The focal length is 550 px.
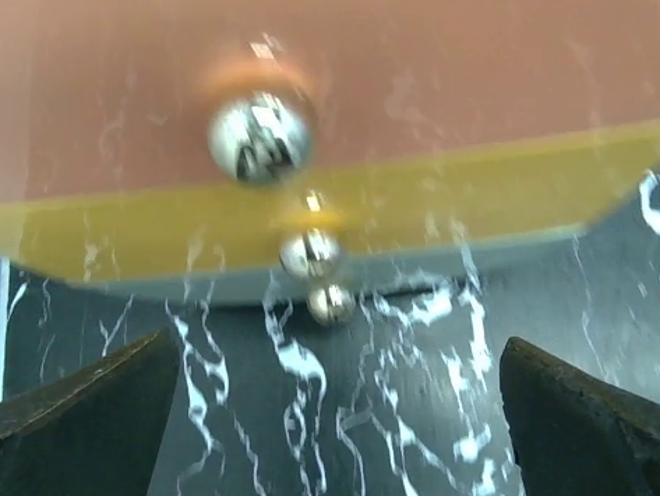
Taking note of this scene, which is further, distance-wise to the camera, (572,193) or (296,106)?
(572,193)

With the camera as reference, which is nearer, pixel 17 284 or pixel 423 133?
pixel 423 133

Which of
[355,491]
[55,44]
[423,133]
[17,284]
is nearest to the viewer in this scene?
[55,44]

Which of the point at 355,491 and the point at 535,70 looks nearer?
the point at 535,70

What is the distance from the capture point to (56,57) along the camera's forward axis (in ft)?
0.35

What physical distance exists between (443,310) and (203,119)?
213 millimetres

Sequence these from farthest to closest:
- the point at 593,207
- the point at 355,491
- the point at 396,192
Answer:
the point at 355,491, the point at 593,207, the point at 396,192

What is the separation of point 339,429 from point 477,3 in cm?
24.0

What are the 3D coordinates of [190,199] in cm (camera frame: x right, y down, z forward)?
(-3.9, -1.3, 15.5)

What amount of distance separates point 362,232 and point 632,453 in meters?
0.12

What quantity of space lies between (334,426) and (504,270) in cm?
12.9

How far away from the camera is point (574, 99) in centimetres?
12.6

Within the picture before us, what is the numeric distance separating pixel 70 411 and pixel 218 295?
0.545ft

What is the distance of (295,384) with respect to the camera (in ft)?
0.99

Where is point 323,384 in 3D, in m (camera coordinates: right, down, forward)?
(-0.004, 0.076, 0.300)

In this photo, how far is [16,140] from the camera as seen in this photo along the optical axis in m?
0.13

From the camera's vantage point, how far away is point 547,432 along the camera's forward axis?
4.37 inches

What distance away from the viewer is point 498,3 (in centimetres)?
10.0

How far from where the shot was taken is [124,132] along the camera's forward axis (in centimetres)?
12.5

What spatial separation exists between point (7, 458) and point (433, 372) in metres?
0.25

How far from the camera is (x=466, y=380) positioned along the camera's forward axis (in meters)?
0.29

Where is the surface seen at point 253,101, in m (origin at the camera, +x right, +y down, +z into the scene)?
(-0.016, -0.030, 0.116)

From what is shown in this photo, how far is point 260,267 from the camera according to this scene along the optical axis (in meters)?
0.21
